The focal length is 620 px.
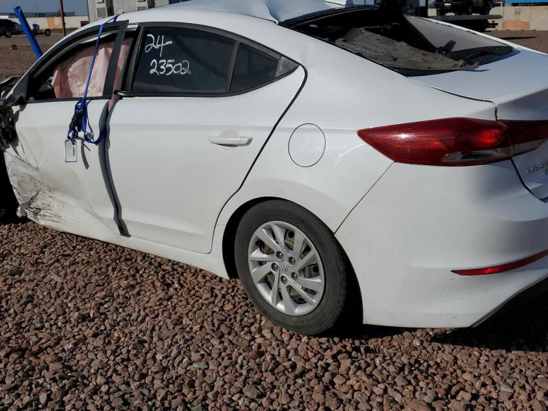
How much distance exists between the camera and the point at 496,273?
261 cm

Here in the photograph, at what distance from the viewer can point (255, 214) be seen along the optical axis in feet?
10.1

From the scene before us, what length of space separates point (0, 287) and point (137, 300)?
96 cm

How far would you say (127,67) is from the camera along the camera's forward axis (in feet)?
12.1

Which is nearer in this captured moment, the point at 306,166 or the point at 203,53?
the point at 306,166

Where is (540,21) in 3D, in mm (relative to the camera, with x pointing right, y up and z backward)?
(15726, 10820, -36045)

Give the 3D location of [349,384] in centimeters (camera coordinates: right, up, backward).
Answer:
(35, -82, -286)

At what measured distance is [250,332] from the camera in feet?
11.0

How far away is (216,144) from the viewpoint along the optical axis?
10.3 feet

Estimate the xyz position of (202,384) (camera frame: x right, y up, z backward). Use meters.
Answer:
(-0.33, -0.83, -2.91)

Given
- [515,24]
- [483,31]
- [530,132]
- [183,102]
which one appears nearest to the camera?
[530,132]

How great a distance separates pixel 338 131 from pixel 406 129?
305 mm

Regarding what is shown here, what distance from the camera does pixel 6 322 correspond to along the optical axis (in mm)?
3573

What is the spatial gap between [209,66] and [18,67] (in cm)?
1927

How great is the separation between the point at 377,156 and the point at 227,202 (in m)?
0.91

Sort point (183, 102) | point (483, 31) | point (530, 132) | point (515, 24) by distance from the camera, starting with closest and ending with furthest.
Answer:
point (530, 132) < point (183, 102) < point (483, 31) < point (515, 24)

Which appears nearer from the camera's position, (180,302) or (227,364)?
(227,364)

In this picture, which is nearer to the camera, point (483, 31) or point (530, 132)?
point (530, 132)

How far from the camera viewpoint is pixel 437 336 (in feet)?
10.5

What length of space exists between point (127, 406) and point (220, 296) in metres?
1.09

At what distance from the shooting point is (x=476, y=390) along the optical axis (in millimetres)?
2775

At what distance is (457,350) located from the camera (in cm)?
308

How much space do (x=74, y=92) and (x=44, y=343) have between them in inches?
70.1
